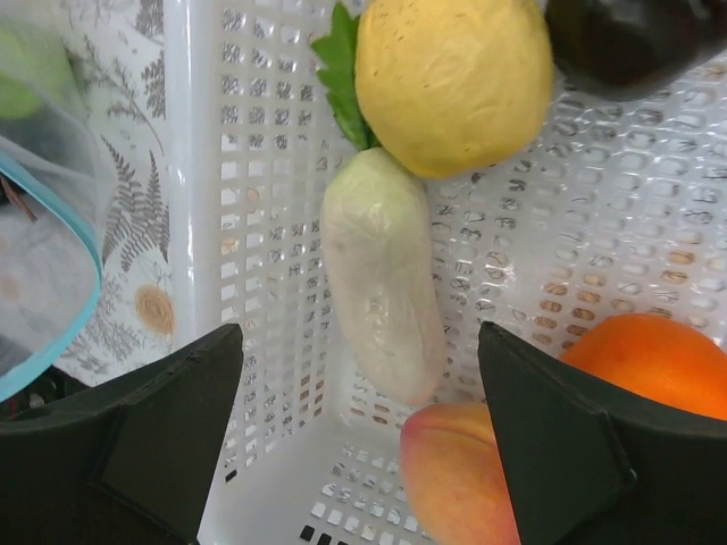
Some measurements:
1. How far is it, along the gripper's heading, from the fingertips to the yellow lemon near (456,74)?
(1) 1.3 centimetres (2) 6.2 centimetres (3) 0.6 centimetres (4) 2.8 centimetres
2
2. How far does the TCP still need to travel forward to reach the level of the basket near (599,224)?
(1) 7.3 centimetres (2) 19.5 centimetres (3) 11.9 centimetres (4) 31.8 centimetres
1
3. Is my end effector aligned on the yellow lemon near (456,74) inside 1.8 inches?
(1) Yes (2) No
2
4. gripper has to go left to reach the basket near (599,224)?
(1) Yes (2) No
2
